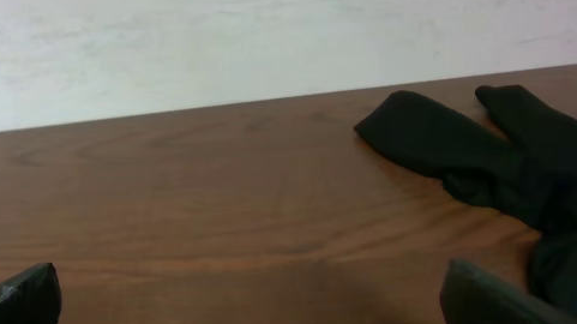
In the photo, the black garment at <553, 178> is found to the right of the gripper.
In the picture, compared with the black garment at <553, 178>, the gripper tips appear lower.
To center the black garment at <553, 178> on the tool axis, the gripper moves 25.3cm right and 8.3cm down.
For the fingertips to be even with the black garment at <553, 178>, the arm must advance 21.2cm.
